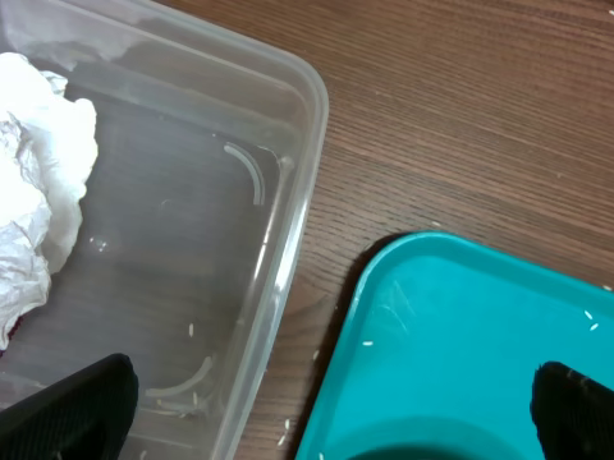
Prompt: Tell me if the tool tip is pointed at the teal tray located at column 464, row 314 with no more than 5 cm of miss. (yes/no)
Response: No

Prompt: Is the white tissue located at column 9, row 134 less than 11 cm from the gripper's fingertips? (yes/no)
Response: No

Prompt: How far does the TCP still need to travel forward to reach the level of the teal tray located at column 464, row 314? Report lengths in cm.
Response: 14.1

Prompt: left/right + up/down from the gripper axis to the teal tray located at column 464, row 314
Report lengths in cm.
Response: 8.1 to the right and 9.0 down

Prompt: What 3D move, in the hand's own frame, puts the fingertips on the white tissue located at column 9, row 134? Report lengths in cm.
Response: 14.6 to the left, 3.0 up and 11.3 forward

